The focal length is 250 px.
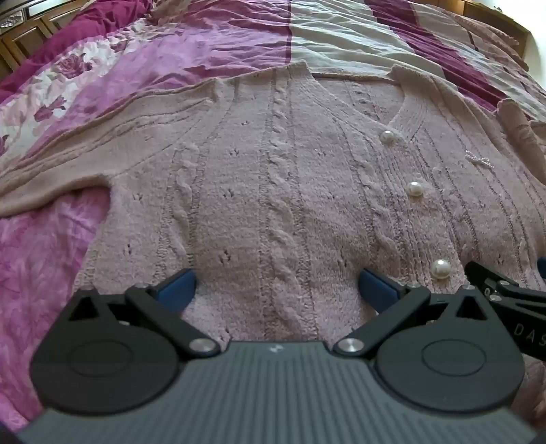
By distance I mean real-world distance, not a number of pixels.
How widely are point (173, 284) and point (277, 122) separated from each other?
0.189m

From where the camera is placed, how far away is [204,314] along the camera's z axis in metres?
0.128

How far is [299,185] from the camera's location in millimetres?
183

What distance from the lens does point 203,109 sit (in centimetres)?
26.7

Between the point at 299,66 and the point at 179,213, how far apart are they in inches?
10.29

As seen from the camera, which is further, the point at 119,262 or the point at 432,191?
the point at 432,191

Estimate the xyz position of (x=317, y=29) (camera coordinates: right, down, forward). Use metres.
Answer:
(0.099, -0.431, 0.493)

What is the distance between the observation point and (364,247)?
152 mm

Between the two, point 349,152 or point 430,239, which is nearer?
point 430,239

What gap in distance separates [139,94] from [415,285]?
359 millimetres

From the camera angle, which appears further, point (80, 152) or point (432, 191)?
point (80, 152)

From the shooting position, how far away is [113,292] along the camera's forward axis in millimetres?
128

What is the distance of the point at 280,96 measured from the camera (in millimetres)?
277

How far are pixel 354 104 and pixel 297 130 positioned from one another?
0.299ft

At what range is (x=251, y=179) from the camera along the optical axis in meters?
0.191

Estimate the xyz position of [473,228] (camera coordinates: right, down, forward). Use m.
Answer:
(0.150, 0.015, 0.150)

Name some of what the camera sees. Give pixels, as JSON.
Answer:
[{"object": "bed", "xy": [44, 239]}]

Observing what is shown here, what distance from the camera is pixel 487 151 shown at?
211mm
